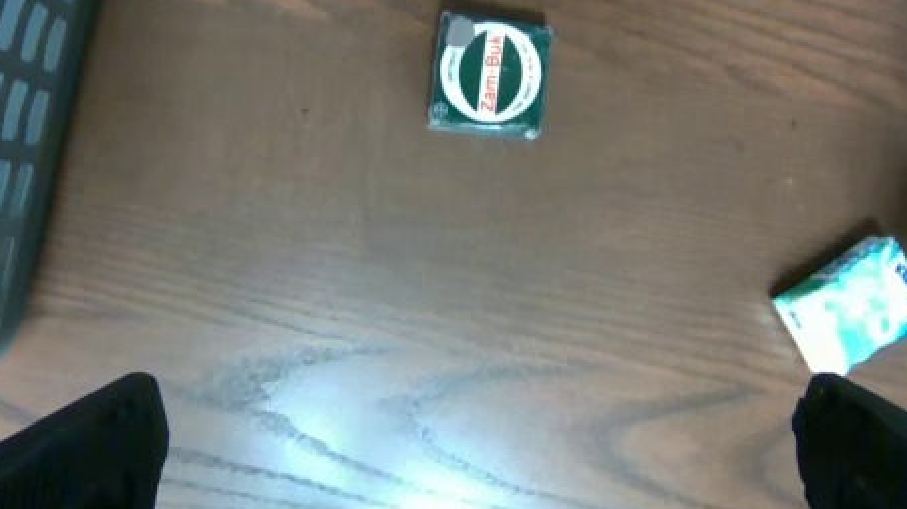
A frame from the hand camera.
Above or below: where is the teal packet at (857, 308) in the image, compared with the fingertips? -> Above
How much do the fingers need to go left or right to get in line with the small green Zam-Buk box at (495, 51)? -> Right 1.1 centimeters
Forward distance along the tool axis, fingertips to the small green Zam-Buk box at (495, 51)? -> 28.7 centimeters
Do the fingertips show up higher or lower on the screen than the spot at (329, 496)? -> Higher
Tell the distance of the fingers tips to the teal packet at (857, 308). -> 34.7 centimeters
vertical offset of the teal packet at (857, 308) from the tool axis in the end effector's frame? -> Down 15.2 centimeters
